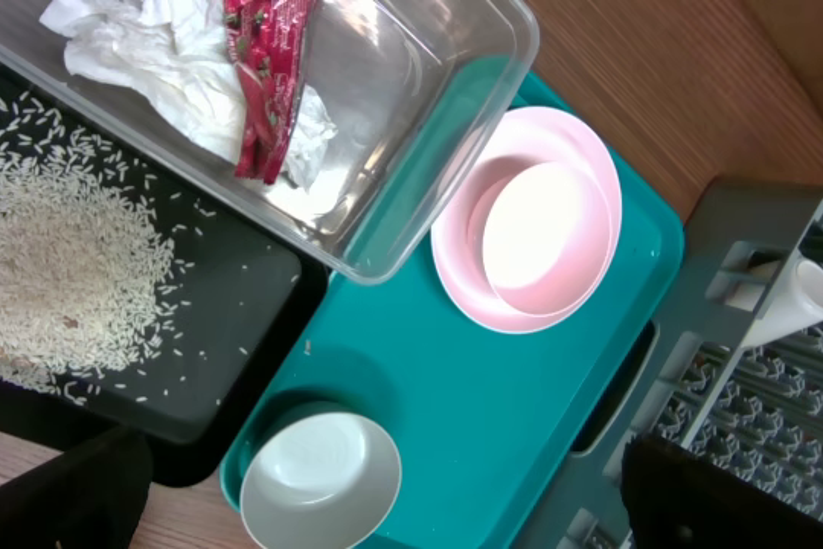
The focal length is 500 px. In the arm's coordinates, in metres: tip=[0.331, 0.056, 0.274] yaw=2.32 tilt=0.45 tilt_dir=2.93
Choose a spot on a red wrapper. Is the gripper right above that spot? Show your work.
Red wrapper: at (262, 22)
Where the gripper would land: (243, 246)
Gap right in the image ~ 0.012 m
Gap up in the image ~ 0.136 m
Image right, in the arm's axes = (cos(yaw), sin(yaw)) = (cos(2.32), sin(2.32)) = (-0.681, 0.732)
Image up, in the arm's axes = (-sin(yaw), cos(yaw)) = (-0.732, -0.681)
Move = gap right * image right + gap up * image up = 0.012 * (-0.681, 0.732) + 0.136 * (-0.732, -0.681) = (-0.108, -0.084) m
Target = tip + move = (0.331, 0.056) + (-0.108, -0.084) = (0.223, -0.028) m
Distance to move = sqrt((-0.108)**2 + (-0.084)**2) = 0.137 m
Lined up (within 0.02 m)? 0.137 >= 0.02, so no
